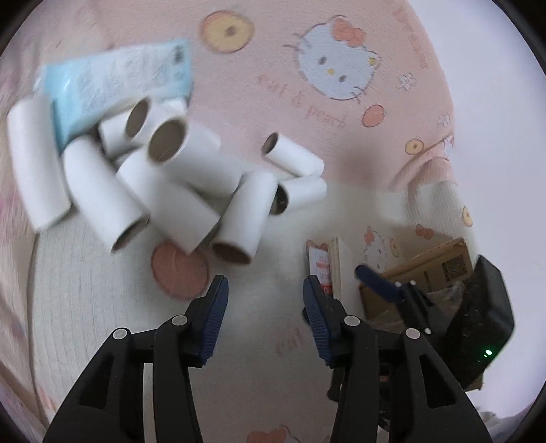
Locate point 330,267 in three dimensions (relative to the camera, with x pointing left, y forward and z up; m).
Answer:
(-0.078, 0.273, -0.061)

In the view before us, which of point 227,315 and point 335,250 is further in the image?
point 335,250

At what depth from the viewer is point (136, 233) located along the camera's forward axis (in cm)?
16.0

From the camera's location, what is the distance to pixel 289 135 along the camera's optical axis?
1.134 ft

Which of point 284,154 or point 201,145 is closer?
point 201,145

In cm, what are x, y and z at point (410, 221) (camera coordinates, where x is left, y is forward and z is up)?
(-40.4, 52.6, 0.3)

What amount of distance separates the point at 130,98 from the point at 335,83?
1.064 ft

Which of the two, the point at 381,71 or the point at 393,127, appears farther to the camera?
the point at 393,127

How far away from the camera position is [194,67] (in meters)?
0.197

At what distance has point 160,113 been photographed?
0.454 feet

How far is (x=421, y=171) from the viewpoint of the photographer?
49.7cm

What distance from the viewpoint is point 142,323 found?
5.22 inches

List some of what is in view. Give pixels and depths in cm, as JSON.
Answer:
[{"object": "brown cardboard box", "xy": [434, 272], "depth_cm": 22.8}, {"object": "light blue packet", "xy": [115, 84], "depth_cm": 11.4}]

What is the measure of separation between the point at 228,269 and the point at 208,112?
0.668 ft

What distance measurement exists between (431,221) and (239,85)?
0.570 meters

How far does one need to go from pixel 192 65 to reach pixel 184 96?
0.051 meters

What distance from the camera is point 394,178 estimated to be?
0.553 metres

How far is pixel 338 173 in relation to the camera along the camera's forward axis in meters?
0.445
